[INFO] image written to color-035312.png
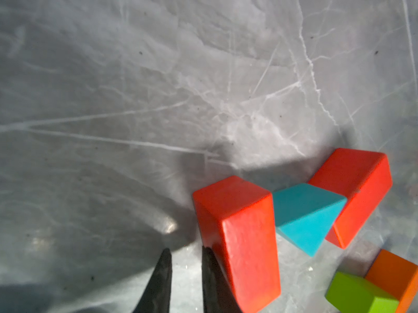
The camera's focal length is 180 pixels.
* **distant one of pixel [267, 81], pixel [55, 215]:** pixel [267, 81]
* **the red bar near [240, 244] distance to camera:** 7.6 centimetres
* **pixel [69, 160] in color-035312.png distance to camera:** 6.9 centimetres
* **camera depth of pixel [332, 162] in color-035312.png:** 14.2 centimetres
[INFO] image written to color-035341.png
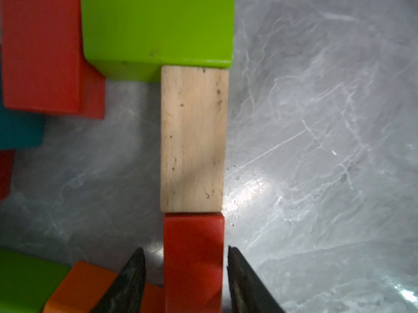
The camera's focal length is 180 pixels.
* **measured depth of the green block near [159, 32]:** 6.9 centimetres
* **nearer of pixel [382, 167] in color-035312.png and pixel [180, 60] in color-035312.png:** pixel [180, 60] in color-035312.png
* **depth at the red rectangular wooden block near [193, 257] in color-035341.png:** 8.2 centimetres
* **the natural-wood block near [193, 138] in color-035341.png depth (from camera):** 7.7 centimetres
